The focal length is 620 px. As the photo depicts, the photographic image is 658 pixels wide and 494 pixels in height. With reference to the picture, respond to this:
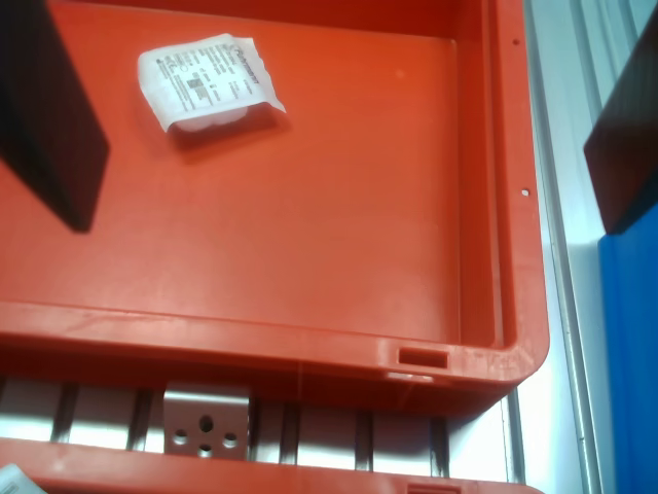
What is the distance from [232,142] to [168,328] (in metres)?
0.17

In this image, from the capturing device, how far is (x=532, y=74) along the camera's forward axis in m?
0.46

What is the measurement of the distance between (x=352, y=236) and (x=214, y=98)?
12.1cm

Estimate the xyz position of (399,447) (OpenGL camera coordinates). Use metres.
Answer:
(0.037, -0.109, -0.333)

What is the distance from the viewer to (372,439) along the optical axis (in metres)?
0.33

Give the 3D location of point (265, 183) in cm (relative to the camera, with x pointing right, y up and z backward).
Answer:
(-4.1, 3.6, -40.2)

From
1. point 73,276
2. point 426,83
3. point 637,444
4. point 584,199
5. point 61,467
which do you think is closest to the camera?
point 61,467

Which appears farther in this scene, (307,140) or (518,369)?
(307,140)

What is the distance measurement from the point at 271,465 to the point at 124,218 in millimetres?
191

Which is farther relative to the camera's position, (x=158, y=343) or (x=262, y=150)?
(x=262, y=150)

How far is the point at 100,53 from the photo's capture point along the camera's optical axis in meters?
0.44

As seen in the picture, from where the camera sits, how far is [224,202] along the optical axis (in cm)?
39.3

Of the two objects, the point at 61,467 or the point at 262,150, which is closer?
the point at 61,467

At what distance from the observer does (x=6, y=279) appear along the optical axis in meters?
0.36

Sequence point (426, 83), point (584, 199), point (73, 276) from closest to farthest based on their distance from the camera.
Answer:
point (73, 276), point (584, 199), point (426, 83)

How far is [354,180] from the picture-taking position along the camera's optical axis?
0.41 m

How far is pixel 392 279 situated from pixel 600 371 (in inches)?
5.03

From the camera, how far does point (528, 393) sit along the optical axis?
1.150 ft

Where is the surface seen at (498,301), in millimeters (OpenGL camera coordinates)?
(81, -29, -304)

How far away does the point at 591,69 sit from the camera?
0.47m

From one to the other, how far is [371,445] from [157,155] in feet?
0.73

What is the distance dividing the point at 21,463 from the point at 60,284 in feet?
0.42

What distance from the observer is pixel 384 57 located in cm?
45.8
